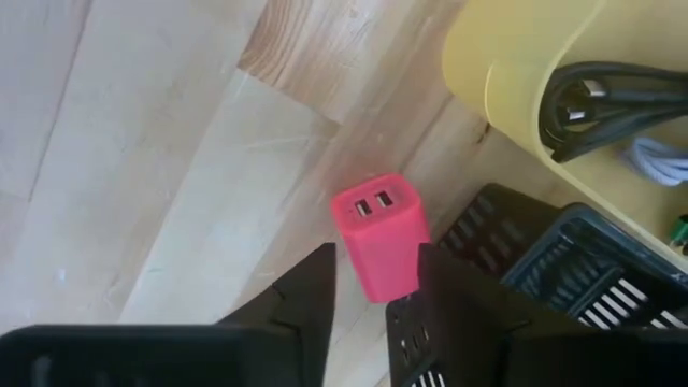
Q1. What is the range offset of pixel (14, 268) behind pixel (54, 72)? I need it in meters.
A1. 0.03 metres

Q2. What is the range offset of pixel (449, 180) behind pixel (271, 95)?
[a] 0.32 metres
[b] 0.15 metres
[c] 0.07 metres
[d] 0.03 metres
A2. d

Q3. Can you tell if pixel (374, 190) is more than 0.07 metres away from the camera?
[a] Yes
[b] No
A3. a

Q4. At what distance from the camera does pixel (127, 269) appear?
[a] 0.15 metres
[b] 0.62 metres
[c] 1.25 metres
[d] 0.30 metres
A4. a

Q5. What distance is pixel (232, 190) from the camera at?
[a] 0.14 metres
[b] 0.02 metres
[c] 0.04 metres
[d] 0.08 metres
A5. a

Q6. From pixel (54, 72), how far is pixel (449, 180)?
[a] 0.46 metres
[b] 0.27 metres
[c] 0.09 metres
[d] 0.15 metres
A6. d

